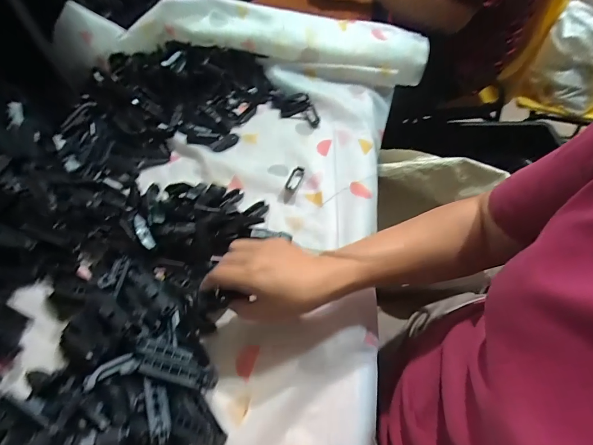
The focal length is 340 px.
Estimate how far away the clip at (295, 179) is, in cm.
51.7
